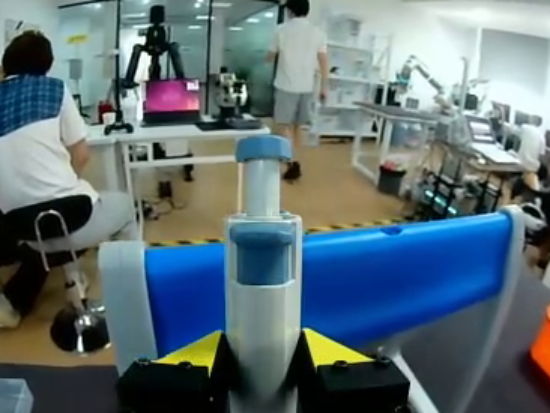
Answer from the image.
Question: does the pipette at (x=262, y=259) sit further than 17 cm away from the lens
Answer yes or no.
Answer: No

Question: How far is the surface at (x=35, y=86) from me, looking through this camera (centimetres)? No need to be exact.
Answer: 75

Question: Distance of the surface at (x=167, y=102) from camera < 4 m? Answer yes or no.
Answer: Yes

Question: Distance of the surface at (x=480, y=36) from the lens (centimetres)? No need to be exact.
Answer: 451

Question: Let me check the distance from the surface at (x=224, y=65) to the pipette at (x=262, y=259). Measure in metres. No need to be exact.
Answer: 5.66

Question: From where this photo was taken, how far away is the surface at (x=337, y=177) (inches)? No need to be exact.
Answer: 125

